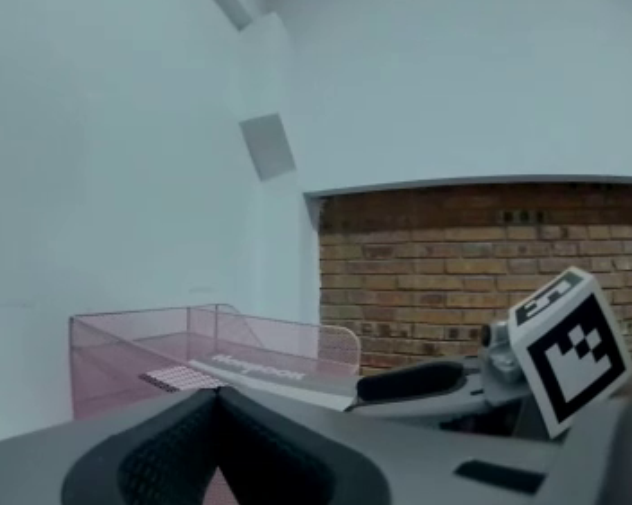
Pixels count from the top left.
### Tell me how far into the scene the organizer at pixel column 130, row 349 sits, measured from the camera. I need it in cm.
Estimated at 18.6 cm.

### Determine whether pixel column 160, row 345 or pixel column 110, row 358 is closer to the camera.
Pixel column 110, row 358 is closer.

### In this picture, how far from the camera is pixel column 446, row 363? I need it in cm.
22.9 cm or so.

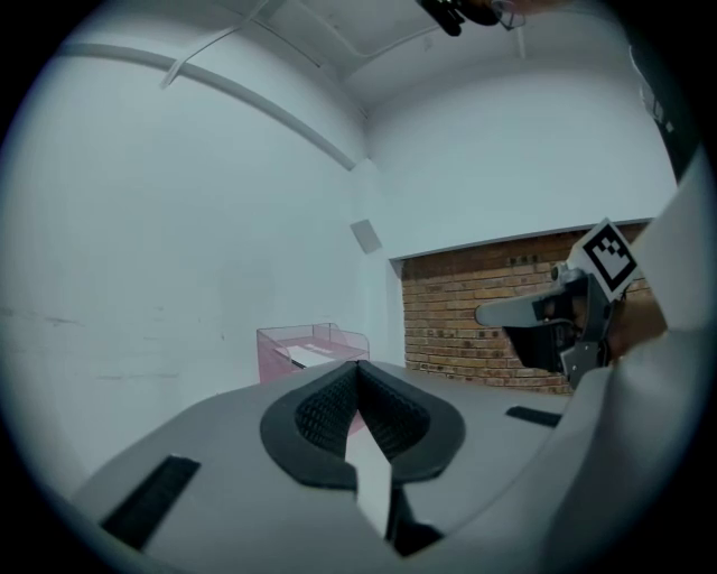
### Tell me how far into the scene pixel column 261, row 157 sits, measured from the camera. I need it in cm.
Estimated at 59.3 cm.

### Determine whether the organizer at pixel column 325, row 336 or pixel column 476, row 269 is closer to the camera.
The organizer at pixel column 325, row 336 is closer.

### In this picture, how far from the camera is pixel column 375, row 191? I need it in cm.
104.4 cm or so.

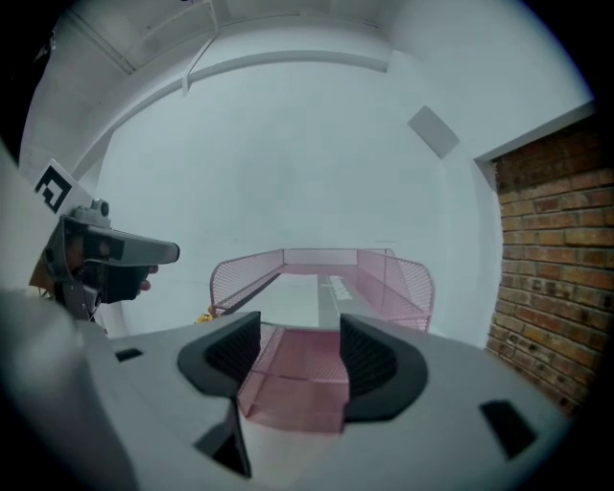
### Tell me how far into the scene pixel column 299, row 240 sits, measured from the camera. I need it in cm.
Estimated at 48.3 cm.

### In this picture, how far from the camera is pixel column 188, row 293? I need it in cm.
49.5 cm or so.

